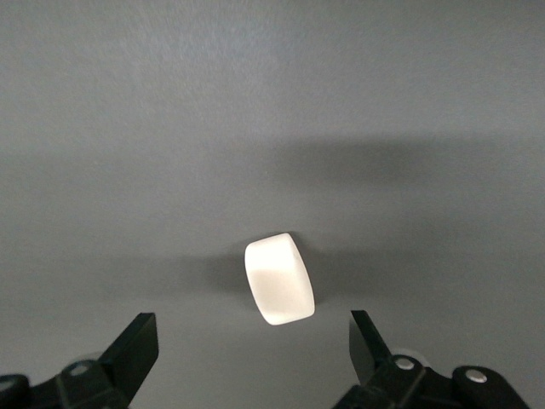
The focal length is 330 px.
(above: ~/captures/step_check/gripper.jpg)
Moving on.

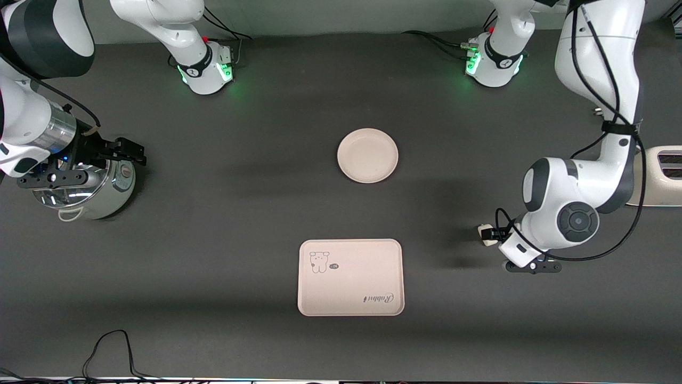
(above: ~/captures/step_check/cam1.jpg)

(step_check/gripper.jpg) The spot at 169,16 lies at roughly 20 centimetres from the camera.
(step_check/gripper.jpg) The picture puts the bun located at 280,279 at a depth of 22 centimetres.
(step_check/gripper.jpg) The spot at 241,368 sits 27 centimetres from the camera.
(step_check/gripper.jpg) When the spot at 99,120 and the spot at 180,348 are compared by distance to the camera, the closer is the spot at 99,120.
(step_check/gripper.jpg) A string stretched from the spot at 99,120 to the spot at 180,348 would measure 19 centimetres.
